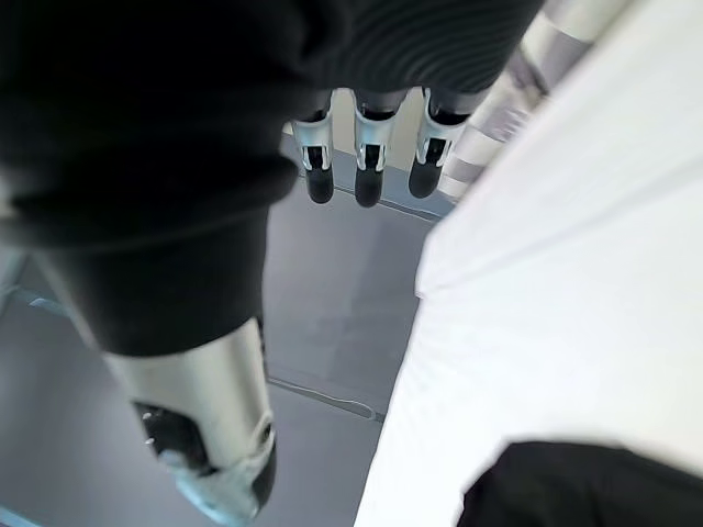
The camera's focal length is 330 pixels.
Depth estimate for the point at (x=311, y=287), please.
Depth: 107.0 cm.

Checking: how far is the point at (x=696, y=365) from my camera right now?
17.9 cm.

Say how far the point at (x=696, y=365) is from the point at (x=678, y=205).
Looks like 12.4 cm.

Which is farther from the spot the photo was taken from, the point at (x=678, y=205) or the point at (x=123, y=373)?
The point at (x=678, y=205), I'd say.

